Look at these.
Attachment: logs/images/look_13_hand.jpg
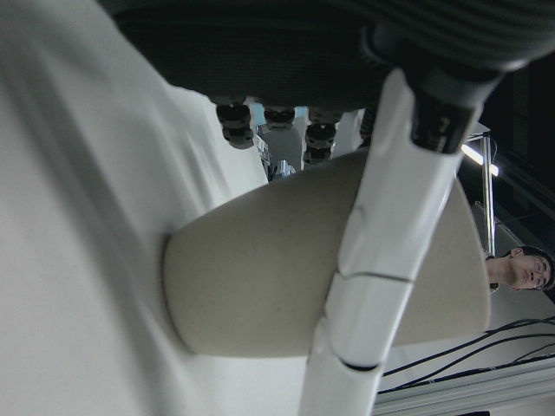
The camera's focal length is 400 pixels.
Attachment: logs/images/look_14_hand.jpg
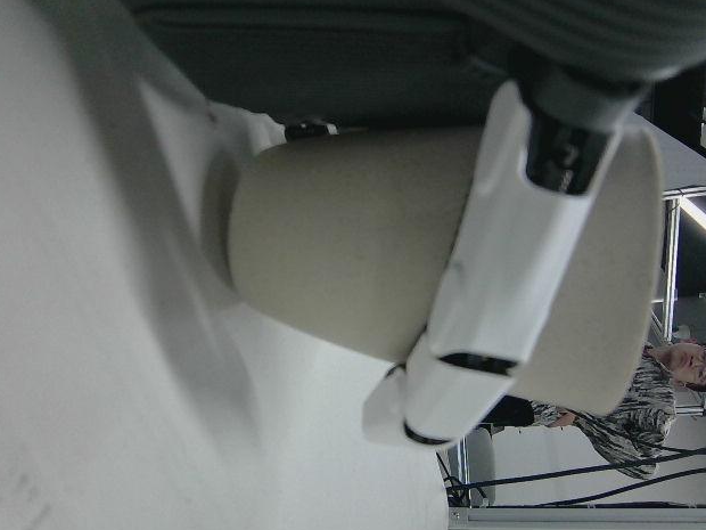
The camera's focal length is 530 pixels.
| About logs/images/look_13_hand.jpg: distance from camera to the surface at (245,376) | 0.221 m |
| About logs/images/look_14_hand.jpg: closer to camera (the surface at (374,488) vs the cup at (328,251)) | The cup at (328,251) |
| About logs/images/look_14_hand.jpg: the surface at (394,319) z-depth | 0.111 m |
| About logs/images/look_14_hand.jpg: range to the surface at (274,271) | 0.124 m |
